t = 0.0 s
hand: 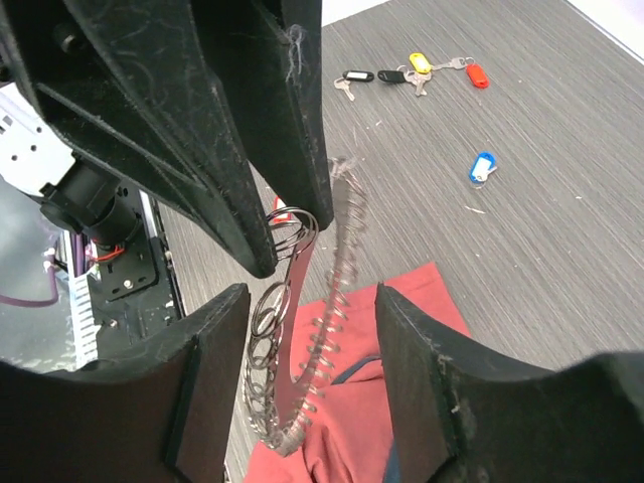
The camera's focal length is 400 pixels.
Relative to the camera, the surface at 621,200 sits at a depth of 46 centimetres.
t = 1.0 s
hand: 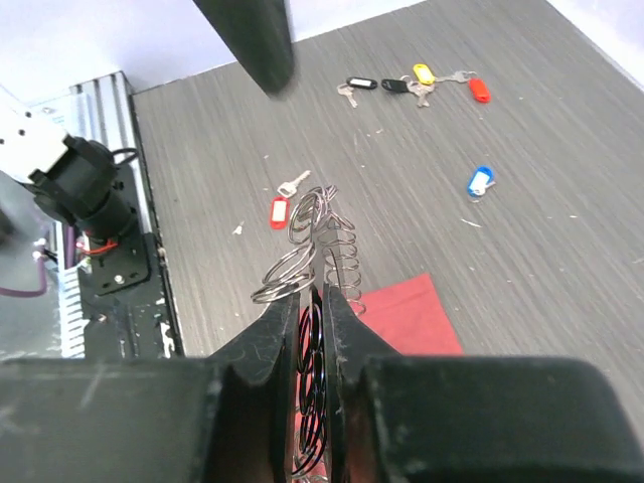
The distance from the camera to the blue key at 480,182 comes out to 51 centimetres.
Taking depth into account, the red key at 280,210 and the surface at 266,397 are 47 centimetres apart.
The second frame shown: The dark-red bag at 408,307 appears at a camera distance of 44 centimetres.
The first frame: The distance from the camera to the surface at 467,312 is 43 centimetres.
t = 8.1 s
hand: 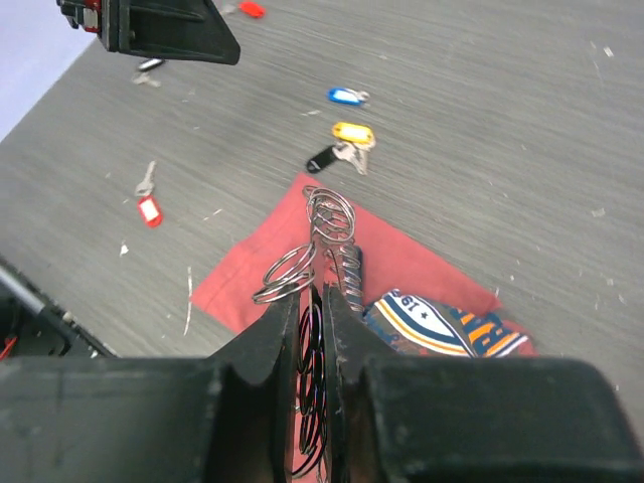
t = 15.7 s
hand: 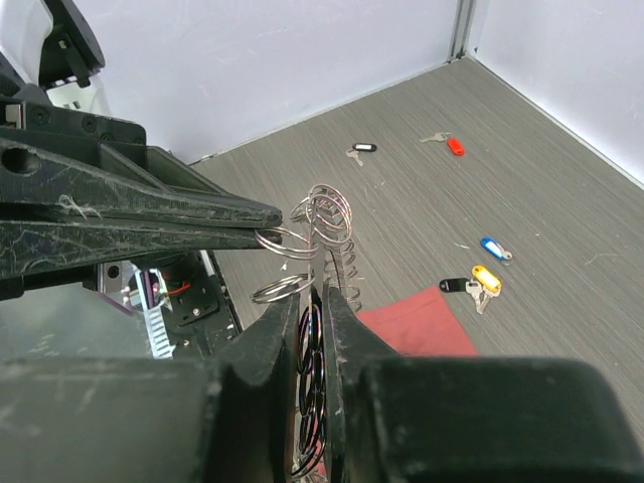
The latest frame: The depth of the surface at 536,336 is 55 centimetres.
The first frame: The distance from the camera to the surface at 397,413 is 10 centimetres.
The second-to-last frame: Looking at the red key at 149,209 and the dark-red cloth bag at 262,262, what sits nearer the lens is the dark-red cloth bag.
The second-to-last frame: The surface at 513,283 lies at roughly 39 centimetres from the camera.
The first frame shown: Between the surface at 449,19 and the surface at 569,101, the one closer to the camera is the surface at 569,101.
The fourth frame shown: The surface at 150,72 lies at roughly 71 centimetres from the camera.
